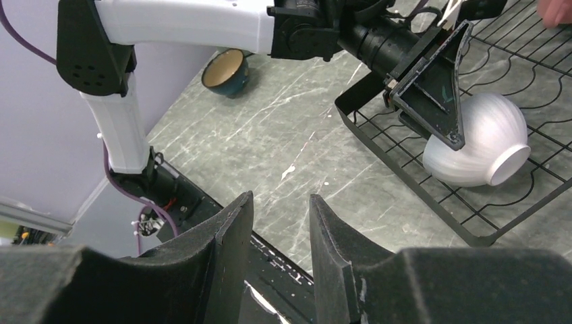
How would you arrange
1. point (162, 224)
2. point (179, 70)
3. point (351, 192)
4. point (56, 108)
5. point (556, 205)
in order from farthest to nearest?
point (179, 70) > point (56, 108) > point (162, 224) > point (351, 192) > point (556, 205)

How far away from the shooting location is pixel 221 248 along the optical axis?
8.1 centimetres

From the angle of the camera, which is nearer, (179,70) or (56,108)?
(56,108)

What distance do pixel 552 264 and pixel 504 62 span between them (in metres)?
0.526

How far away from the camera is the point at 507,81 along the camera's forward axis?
1.388ft

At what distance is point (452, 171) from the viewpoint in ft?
1.061

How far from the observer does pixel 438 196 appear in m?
0.398

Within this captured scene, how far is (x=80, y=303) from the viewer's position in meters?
0.033

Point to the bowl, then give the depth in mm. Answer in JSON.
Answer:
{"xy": [479, 145], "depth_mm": 301}

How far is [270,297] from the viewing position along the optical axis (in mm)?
436

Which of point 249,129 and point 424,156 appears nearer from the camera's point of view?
point 424,156

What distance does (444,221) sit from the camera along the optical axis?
362 millimetres

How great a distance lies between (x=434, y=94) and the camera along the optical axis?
294mm

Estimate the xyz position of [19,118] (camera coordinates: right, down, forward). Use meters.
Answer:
(-0.607, -0.094, 0.645)

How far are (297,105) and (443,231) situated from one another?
0.366 m

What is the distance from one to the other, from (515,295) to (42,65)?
0.868 meters

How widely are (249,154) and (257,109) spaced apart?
0.397ft

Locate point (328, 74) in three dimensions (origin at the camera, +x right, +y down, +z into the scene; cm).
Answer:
(7.9, -18.2, 61.9)
